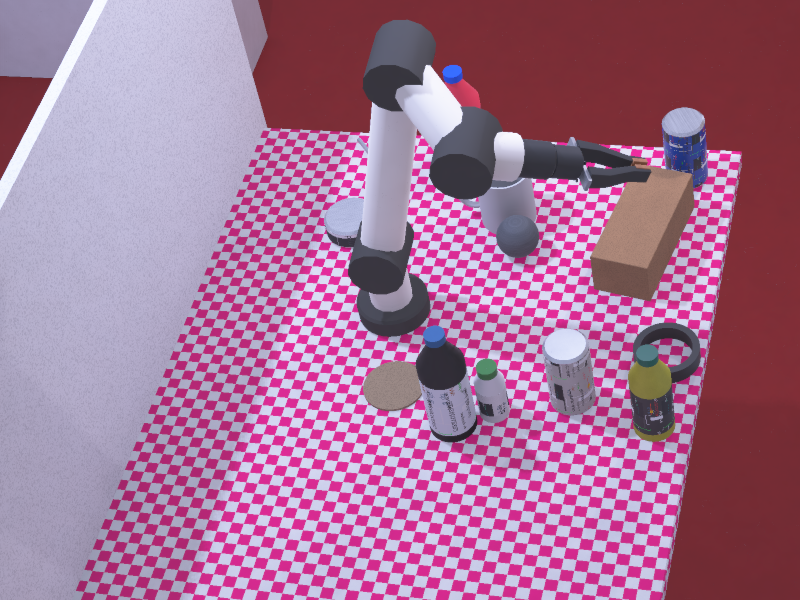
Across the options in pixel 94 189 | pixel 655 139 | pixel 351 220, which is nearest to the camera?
pixel 94 189

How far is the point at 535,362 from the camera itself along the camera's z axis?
287.7cm

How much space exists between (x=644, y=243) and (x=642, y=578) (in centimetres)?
55.2

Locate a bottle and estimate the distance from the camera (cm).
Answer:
(445,388), 271.2 cm

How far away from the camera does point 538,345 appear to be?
2.899 meters

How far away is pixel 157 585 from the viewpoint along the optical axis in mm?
2713

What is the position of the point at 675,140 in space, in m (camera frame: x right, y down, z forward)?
(0.423, -0.245, 2.989)

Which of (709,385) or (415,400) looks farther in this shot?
(709,385)

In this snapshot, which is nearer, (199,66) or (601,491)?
(601,491)

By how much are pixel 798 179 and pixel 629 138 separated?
0.399 m

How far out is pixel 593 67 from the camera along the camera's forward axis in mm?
4566

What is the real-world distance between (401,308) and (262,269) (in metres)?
0.277

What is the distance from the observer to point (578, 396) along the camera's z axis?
2765 millimetres

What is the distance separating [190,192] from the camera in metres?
3.031

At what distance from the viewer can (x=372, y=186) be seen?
275.5 cm

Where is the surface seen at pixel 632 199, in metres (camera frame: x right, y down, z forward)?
(0.355, -0.153, 2.969)

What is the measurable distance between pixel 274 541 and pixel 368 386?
294 mm

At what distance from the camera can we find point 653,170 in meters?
3.004
